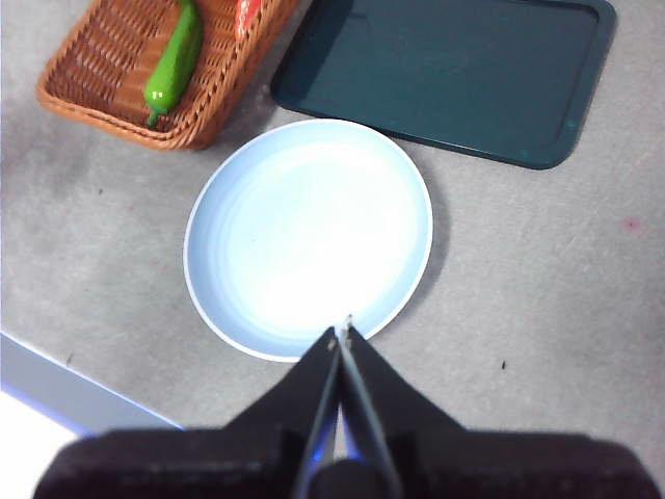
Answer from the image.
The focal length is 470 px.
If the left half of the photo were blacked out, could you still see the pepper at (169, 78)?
No
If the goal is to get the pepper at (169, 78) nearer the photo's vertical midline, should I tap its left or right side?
Left
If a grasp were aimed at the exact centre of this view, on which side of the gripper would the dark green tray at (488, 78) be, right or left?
Right
